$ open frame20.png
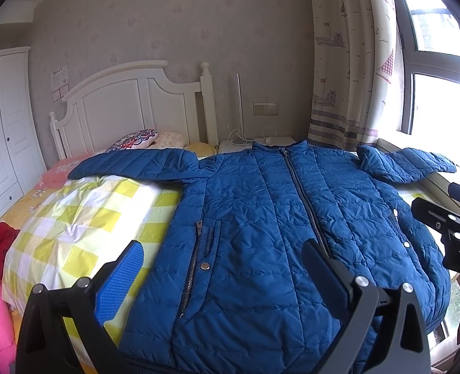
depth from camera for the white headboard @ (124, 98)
about 43.0 inches
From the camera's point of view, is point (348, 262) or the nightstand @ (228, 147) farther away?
the nightstand @ (228, 147)
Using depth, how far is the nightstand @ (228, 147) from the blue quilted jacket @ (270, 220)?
about 37.0 inches
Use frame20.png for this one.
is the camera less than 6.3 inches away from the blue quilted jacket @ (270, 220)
no
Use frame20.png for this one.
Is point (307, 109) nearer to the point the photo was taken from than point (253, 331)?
no
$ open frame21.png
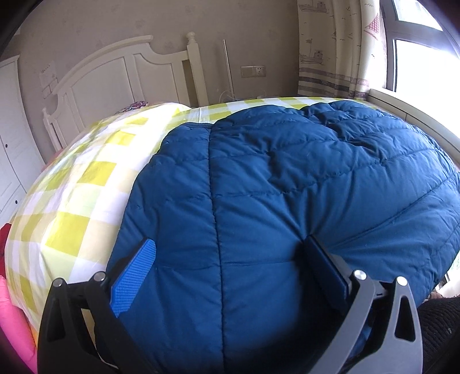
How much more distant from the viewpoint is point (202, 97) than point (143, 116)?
about 26.3 inches
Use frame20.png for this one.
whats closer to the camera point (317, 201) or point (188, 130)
point (317, 201)
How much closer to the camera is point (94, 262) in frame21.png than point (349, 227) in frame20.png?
4.3 inches
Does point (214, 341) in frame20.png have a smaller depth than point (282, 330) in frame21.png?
no
